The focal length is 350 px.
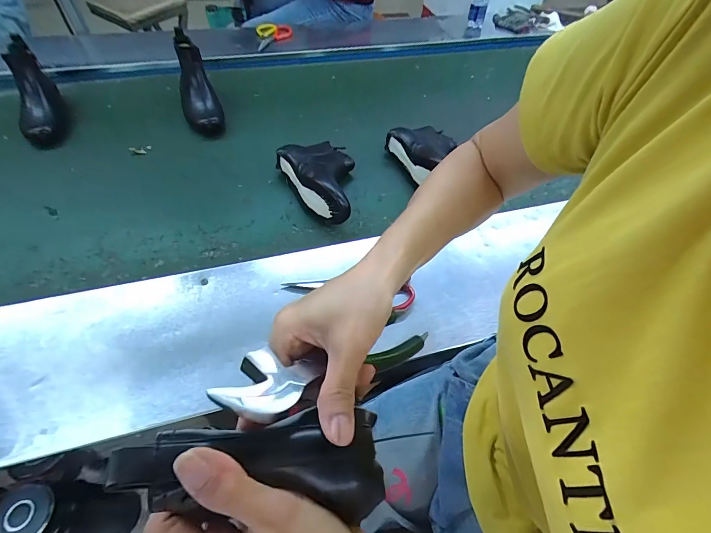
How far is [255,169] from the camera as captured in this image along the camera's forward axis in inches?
30.31

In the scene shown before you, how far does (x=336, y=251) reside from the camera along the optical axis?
0.609 m

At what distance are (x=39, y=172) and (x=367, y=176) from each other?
66.3cm

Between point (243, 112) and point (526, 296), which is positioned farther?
point (243, 112)

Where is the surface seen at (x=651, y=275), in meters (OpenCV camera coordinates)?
(0.134, 0.004, 0.160)

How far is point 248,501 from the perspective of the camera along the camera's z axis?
0.178 meters

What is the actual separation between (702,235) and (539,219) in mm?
520

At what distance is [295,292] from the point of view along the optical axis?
0.562 meters

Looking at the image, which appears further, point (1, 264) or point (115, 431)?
point (1, 264)

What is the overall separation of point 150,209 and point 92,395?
14.00 inches

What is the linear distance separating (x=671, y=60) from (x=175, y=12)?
1.774 meters

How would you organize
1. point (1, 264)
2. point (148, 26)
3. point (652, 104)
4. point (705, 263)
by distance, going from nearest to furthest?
point (705, 263)
point (652, 104)
point (1, 264)
point (148, 26)

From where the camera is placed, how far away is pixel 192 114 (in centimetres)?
82.6

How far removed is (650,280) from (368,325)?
0.148 metres

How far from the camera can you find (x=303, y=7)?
3.865 feet

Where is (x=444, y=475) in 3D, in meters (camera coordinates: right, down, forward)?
(0.098, 0.230, 0.389)

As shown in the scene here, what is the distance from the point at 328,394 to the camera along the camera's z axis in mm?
210

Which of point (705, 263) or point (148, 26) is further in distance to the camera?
point (148, 26)

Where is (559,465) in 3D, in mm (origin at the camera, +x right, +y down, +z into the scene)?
(103, 101, 180)

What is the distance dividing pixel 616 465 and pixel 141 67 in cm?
123.0

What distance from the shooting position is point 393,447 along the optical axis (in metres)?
0.433

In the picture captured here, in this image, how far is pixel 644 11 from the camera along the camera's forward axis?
0.586 feet

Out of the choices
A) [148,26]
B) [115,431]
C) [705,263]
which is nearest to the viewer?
[705,263]
